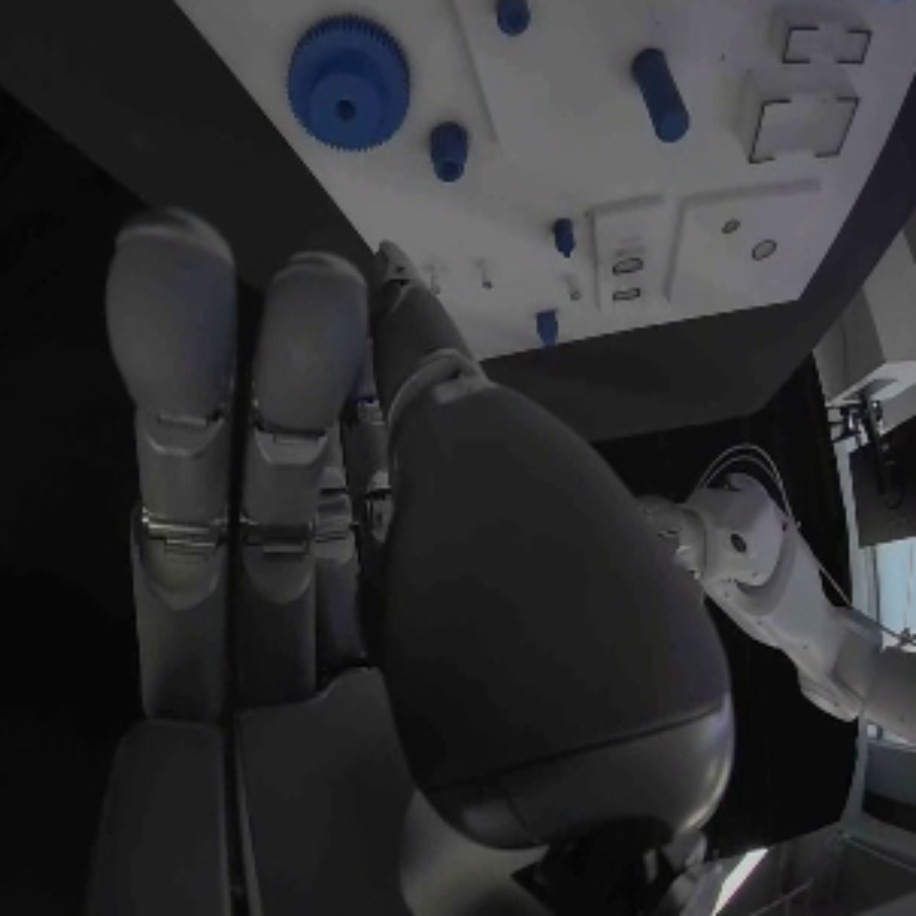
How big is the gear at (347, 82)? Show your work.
Physical span ≈ 5.5 cm
Edge pixels: (347, 16), (347, 150)
Span in pixels = 150 - 16 = 134 px
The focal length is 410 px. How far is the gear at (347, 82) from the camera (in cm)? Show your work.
Depth = focal length · physical span / span in pixels = 410 · 5.5 / 134 = 16.8 cm
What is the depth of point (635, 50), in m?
0.148
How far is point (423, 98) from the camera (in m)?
0.190
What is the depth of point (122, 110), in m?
0.171
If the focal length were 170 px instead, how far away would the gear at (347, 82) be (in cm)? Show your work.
Depth = focal length · physical span / span in pixels = 170 · 5.5 / 134 = 7.0 cm
